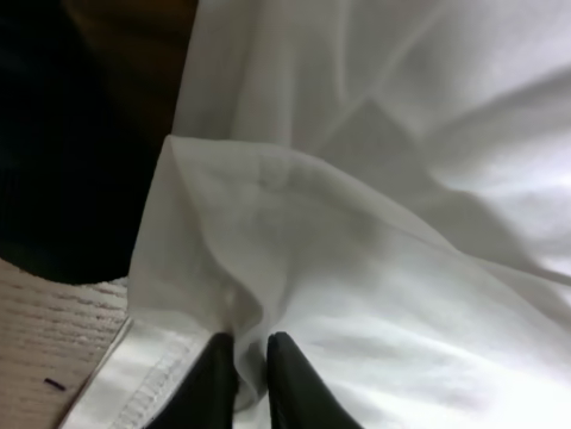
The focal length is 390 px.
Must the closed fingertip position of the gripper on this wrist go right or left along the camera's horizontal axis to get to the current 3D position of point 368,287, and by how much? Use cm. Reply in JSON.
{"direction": "right", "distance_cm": 3.4}

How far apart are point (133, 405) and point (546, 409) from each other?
149 mm

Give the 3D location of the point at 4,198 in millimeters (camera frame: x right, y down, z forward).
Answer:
(-53, -3, 68)

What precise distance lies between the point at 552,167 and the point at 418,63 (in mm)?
53

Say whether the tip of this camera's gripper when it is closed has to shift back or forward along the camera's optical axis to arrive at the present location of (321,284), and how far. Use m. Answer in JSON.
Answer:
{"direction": "forward", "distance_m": 0.023}

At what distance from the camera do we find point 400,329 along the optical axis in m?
0.13

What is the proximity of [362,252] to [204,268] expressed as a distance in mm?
47

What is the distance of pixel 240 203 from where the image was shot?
107mm

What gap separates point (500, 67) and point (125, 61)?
0.10 metres

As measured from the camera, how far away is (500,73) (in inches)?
4.21

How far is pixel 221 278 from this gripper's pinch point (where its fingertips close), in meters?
0.02

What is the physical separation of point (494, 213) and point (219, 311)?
0.286ft

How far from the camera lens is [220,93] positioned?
9.5cm

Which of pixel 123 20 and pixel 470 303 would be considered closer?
pixel 123 20

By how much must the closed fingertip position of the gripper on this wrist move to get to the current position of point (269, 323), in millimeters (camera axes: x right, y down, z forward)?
(4, -1, 21)

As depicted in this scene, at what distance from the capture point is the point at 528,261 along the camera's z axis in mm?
130

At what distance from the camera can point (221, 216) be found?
0.11 m

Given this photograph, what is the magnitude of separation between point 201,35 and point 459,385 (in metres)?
0.14

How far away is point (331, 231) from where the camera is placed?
0.378ft

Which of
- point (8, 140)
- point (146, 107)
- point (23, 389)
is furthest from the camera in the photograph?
point (23, 389)

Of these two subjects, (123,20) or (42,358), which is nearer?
(123,20)

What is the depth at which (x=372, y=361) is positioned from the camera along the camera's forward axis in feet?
0.43

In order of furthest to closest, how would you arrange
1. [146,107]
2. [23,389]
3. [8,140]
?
[23,389] → [146,107] → [8,140]

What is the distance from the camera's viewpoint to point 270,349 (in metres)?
0.09

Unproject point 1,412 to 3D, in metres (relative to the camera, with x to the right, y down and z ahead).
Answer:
(-0.088, 0.062, 0.112)

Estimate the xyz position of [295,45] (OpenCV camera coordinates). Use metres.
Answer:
(0.002, -0.041, 0.095)
